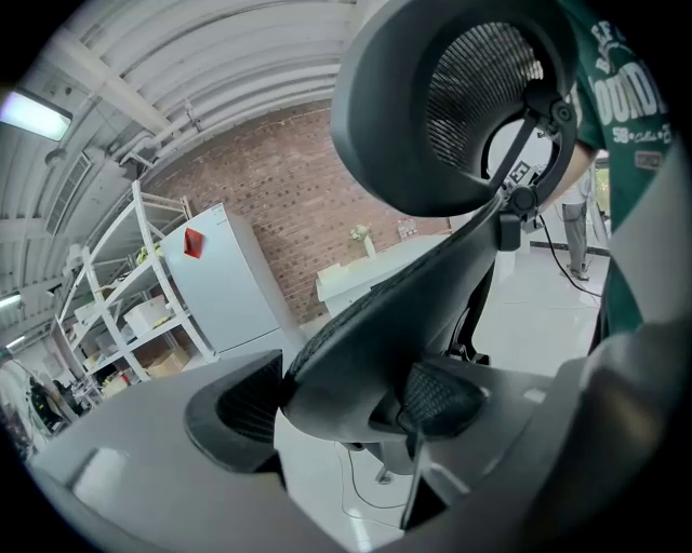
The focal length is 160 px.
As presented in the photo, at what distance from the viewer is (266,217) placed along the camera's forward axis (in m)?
1.41

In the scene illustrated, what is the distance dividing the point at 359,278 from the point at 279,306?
66.4cm

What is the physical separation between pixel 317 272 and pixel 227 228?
3.030ft

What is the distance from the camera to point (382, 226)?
66.13 inches

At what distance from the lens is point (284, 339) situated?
1.03 meters

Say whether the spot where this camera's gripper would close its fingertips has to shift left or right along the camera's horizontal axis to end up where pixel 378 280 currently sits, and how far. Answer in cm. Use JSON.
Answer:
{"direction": "right", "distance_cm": 24.3}

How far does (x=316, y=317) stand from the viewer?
1691 millimetres

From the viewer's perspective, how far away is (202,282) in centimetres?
82.7

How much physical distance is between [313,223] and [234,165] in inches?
38.98

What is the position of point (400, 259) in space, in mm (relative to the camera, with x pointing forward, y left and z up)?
(1224, -448, 96)

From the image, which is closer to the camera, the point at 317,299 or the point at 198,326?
the point at 198,326

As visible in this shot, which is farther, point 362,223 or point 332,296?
point 362,223

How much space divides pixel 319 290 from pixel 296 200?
2.915 feet

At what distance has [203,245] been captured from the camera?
2.607 feet

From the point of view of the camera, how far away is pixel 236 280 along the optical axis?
887 mm

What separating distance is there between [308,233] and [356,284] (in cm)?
75.4

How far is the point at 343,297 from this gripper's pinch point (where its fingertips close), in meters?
1.01

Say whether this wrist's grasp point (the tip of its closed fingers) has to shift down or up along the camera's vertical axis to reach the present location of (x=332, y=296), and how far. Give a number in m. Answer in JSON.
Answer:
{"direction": "down", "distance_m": 0.109}

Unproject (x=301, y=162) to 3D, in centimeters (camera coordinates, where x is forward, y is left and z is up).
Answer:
(138.7, 40.4, 106.7)

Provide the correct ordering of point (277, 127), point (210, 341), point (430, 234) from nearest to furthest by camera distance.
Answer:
point (210, 341), point (277, 127), point (430, 234)

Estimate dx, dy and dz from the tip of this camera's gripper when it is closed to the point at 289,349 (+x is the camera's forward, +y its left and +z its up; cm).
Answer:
(94.6, 38.4, -49.2)

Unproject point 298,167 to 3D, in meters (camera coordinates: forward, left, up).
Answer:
(1.393, 0.422, 1.008)

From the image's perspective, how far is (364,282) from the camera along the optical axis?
1102 millimetres

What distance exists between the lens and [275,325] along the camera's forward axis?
3.281ft

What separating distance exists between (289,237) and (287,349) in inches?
39.03

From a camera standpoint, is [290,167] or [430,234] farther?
[430,234]

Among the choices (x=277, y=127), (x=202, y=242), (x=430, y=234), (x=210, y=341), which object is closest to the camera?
(x=202, y=242)
